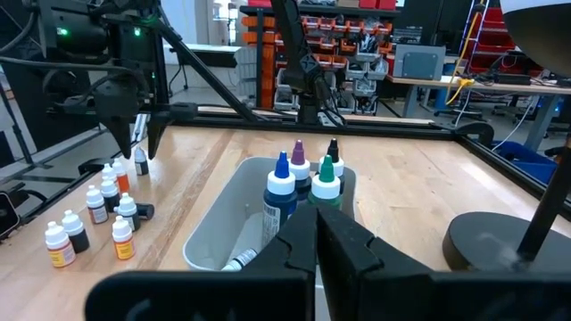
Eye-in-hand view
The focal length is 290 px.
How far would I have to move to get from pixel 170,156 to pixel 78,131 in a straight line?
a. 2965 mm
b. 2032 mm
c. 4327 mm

a

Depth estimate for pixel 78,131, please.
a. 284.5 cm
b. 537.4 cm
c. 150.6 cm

a

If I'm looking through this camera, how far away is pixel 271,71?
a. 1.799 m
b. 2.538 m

b

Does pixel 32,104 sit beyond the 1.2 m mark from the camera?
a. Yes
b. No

a

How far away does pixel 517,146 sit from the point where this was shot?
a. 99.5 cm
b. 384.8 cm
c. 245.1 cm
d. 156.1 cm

c

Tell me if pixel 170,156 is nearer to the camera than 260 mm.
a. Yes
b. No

b

